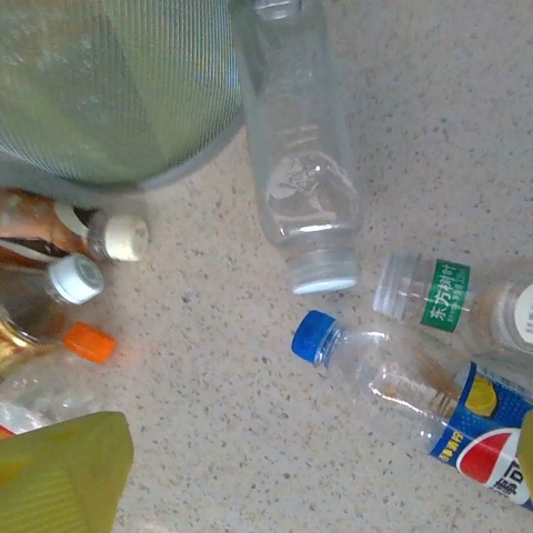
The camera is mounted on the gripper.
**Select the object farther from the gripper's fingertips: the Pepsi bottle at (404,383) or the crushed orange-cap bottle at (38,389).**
the crushed orange-cap bottle

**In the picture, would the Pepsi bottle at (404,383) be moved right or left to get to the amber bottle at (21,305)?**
left

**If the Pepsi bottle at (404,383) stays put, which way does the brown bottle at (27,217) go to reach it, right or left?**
right

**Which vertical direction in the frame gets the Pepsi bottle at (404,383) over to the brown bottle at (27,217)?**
up

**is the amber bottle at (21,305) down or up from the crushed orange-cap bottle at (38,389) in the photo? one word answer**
up

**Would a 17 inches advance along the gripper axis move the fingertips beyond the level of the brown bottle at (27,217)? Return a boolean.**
true

